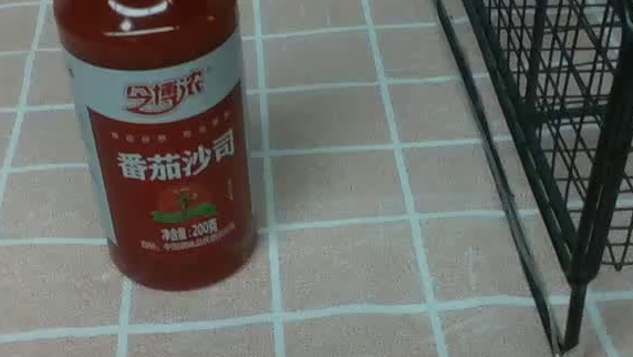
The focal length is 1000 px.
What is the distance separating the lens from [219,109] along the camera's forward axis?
276 millimetres

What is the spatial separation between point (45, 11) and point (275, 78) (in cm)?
11.6

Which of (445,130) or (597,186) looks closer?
(597,186)

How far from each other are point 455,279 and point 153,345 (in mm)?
96

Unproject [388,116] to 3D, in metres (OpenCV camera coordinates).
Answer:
(0.027, -0.023, 0.379)

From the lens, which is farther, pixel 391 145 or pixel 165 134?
pixel 391 145

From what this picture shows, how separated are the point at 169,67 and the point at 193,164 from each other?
3.4 centimetres

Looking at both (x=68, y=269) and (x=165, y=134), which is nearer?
(x=165, y=134)

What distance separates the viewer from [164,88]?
0.856 ft

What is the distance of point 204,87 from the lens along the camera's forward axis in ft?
0.88

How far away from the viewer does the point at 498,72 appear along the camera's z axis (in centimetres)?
33.5

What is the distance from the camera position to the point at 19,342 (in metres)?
0.30

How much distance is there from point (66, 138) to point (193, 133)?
0.12 meters

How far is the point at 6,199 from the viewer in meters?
0.35

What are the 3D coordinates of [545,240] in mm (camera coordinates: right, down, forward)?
(74, 20, 327)

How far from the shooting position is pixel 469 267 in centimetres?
31.8

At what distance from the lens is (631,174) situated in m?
0.35

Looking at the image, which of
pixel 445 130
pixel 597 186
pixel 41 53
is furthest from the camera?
pixel 41 53

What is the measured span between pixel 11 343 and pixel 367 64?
0.596 feet

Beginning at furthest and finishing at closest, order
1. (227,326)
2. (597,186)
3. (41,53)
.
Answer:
(41,53) → (227,326) → (597,186)

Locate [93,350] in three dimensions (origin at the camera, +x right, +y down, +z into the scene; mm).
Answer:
(-67, 51, 295)

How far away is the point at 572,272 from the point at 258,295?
98 mm

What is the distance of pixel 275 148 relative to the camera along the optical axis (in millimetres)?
366
